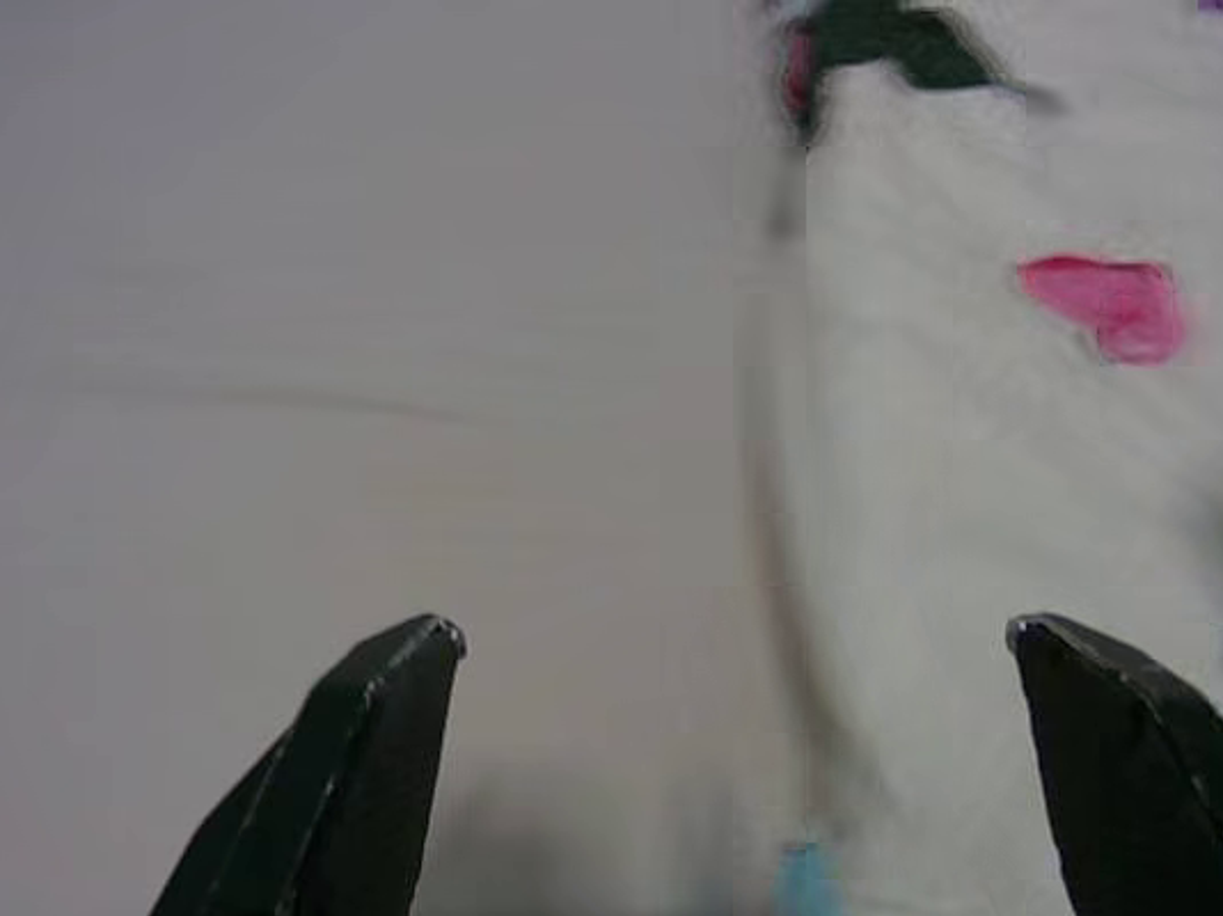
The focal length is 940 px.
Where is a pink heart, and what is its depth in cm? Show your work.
Location: (1125, 303)
Endpoints: (1040, 304), (1181, 316)
Size in pixels = √((1181 − 1040)² + (316 − 304)²) = 142 px
Actual size ≈ 5.9 cm
Distance = focal length × actual size / size in pixels = 940 × 5.9 / 142 = 39.1 cm
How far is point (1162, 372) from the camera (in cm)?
35.6
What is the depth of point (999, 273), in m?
0.380
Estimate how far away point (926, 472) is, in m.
0.321
